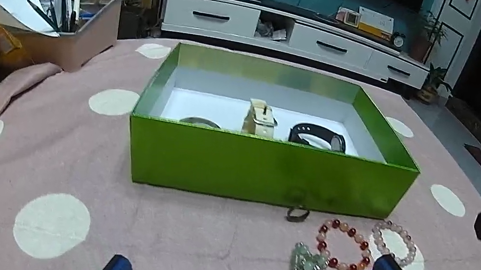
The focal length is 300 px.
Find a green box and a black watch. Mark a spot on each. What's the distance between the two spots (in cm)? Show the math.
Green box: at (172, 153), depth ≈ 23.9 cm
Black watch: at (332, 137), depth ≈ 37.3 cm
Gap across the image ≈ 17.3 cm
Depth gap = 37.3 − 23.9 = 13.4 cm
Straight-line distance = √(gap across the image² + depth gap²) = √(17.3² + 13.4²) = 21.9 cm
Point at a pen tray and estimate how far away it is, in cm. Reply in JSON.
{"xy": [68, 51], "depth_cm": 36.8}
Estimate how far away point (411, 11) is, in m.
1.900
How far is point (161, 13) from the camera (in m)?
1.689
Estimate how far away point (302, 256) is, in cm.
23.6
